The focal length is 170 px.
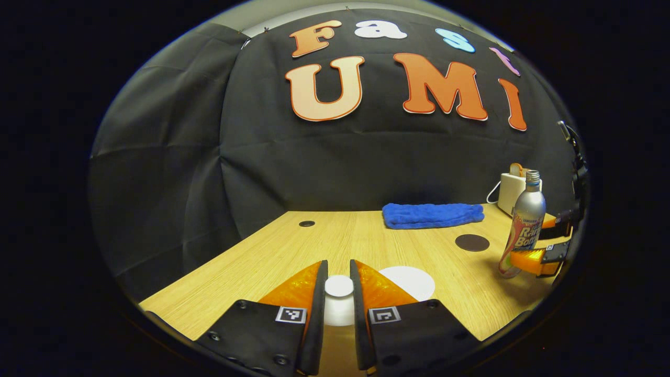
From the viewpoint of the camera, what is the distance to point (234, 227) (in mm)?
650

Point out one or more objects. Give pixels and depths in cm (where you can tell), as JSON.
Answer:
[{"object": "white teacup lid", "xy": [338, 309], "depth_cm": 8.0}, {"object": "wooden table", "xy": [293, 251], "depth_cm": 37.5}, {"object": "dark coaster", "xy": [471, 243], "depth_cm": 29.6}, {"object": "bottle", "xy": [523, 230]}, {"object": "folded blue towel", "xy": [432, 215], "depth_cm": 45.6}]

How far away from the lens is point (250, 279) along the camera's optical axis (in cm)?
24.7

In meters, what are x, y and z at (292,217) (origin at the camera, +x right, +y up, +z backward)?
(-0.168, -0.114, -0.630)

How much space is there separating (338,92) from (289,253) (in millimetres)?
608

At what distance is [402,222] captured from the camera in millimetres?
465

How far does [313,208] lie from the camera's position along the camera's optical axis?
2.227ft

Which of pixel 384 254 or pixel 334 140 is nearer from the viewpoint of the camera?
pixel 384 254

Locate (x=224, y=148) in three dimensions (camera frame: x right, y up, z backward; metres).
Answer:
(-0.477, 0.212, -0.586)

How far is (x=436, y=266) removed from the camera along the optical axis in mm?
258

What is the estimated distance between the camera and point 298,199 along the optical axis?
67.0 cm

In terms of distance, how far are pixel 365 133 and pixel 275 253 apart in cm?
50.3

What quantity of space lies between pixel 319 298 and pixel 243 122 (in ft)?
2.40

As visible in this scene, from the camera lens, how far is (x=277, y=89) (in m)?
0.53

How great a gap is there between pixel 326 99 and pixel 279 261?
599 mm

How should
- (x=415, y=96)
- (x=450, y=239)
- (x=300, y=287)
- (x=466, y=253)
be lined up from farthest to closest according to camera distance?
1. (x=415, y=96)
2. (x=450, y=239)
3. (x=466, y=253)
4. (x=300, y=287)

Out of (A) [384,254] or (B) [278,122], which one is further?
(B) [278,122]

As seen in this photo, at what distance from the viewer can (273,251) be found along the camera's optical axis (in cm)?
36.8
